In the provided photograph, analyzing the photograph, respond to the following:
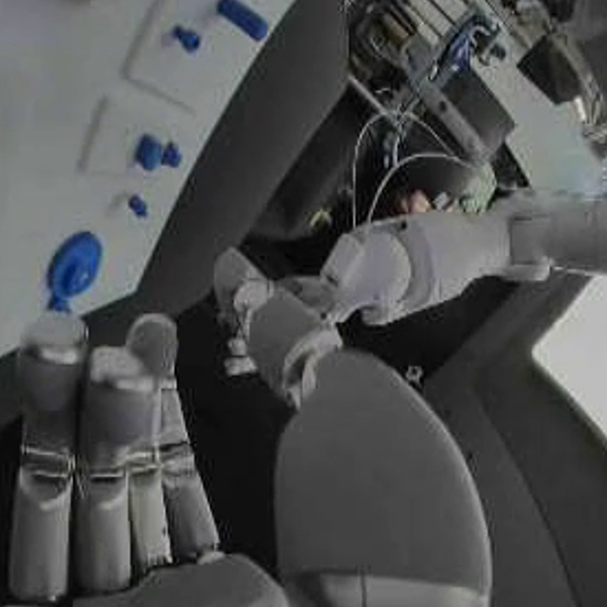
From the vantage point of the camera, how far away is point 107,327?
0.380 m

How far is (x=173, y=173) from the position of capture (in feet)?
1.013

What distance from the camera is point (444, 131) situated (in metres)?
1.220

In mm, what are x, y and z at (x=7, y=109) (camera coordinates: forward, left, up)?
(100, 149, 101)

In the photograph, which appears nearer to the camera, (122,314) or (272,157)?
(122,314)

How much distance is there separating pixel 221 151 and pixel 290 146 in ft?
0.889

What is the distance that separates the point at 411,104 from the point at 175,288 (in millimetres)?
1192

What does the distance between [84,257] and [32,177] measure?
0.307 ft

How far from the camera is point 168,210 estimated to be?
0.352 meters

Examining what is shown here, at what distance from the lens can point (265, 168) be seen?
58.4 centimetres

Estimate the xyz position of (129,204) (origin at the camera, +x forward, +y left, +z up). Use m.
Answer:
(0.245, 0.157, 0.083)

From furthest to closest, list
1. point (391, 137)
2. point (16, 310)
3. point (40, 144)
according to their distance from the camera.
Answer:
1. point (391, 137)
2. point (16, 310)
3. point (40, 144)

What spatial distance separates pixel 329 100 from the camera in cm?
62.5

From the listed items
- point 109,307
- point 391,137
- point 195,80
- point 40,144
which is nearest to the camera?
point 40,144

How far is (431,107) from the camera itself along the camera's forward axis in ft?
3.803

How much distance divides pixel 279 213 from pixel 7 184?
4.618ft

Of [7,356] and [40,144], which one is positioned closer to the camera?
[40,144]

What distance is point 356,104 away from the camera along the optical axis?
4.409 feet

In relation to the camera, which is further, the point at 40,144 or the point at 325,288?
the point at 325,288

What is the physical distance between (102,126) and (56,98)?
0.161ft

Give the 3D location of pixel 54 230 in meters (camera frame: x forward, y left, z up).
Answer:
(0.182, 0.194, 0.060)

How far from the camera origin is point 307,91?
49.5 cm

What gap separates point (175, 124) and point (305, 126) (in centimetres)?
41.1
